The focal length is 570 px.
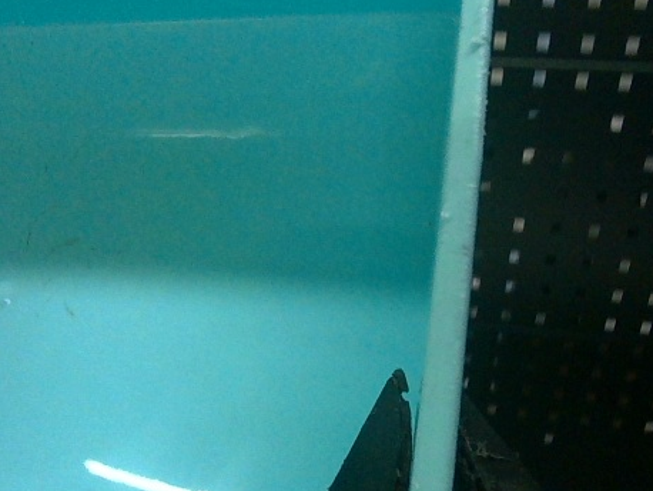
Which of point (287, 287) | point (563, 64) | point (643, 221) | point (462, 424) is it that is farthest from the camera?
point (643, 221)

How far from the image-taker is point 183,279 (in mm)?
176

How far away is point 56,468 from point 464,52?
16.4cm

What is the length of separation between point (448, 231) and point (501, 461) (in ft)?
0.107

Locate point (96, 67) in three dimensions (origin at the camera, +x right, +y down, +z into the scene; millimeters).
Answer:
(-77, -60, 202)

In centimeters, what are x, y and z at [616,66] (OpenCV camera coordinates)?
(25.0, -15.5, 47.8)

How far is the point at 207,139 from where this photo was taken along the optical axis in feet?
0.606

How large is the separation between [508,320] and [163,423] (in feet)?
1.521

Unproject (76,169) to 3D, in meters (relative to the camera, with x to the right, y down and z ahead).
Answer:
(-0.082, -0.025, 0.195)

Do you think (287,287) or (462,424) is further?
(287,287)

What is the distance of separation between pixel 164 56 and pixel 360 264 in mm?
98

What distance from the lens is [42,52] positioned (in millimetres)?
209

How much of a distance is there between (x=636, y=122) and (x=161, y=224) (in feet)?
1.603

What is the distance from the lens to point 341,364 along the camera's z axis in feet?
0.512

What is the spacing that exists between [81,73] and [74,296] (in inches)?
3.02

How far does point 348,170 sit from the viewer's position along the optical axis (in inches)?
6.74

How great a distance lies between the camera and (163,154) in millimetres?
188

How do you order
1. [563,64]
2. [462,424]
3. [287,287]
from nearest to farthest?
[462,424], [287,287], [563,64]

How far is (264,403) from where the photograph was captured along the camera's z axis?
0.520 feet

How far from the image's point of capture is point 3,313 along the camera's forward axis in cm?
18.7

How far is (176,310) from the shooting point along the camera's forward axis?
0.174m

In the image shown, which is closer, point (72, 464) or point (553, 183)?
point (72, 464)

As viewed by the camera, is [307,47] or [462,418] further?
[307,47]
